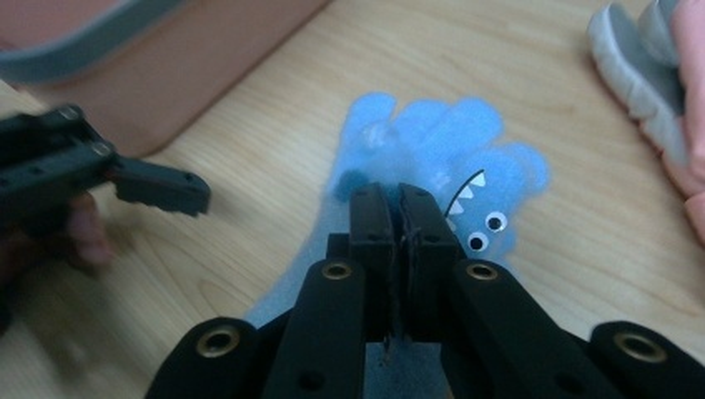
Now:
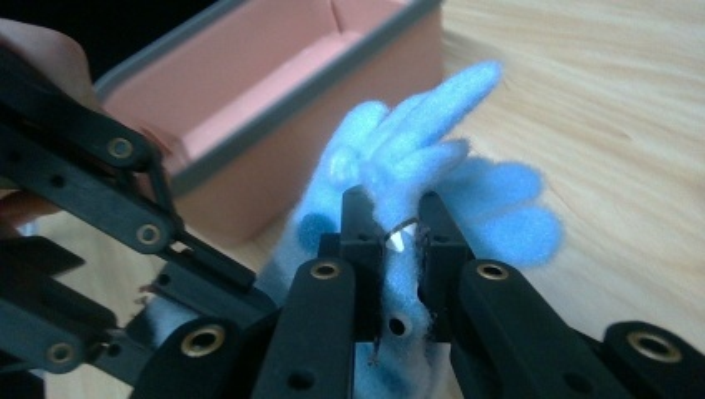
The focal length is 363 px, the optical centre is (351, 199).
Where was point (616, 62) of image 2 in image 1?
out of view
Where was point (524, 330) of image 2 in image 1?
on the gripper
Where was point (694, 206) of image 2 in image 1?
[558, 69]
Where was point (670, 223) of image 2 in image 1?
[545, 82]
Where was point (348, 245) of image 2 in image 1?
on the gripper
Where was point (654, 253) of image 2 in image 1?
[538, 103]
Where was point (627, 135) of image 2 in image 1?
[506, 23]
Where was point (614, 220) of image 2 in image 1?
[507, 84]
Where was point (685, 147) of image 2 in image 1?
[546, 29]
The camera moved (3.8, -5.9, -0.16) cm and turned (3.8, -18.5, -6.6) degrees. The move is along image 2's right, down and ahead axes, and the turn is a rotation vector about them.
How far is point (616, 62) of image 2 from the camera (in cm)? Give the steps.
Same point in image 1: out of view, so can't triangulate
Depth by eye: about 27.6 cm
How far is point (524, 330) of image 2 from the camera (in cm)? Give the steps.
Same point in image 1: it moves with the camera, so can't triangulate
Depth by eye: about 5.3 cm
